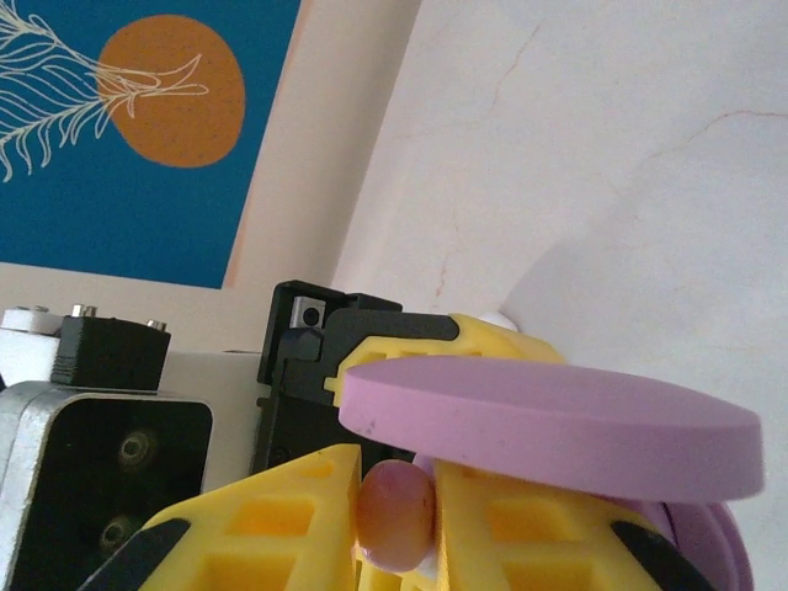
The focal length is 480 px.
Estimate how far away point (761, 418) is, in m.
0.308
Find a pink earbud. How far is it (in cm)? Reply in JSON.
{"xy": [398, 507], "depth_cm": 8.1}
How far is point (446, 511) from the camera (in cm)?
6.8
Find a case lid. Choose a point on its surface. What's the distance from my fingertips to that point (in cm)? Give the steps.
Where the fingertips would meet: pixel (398, 469), depth ≈ 9.4 cm
Case lid: pixel (542, 425), depth ≈ 5.3 cm
Ahead = object depth − fingertip depth = 5.3 − 9.4 = -4.1 cm
Right of the fingertips ≈ 1.5 cm
Down from the fingertips ≈ -2.0 cm
Distance = √(ahead² + right² + down²) = √((-4.1)² + 1.5² + (-2.0)²) = 4.8 cm
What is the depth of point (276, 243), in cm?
68.4
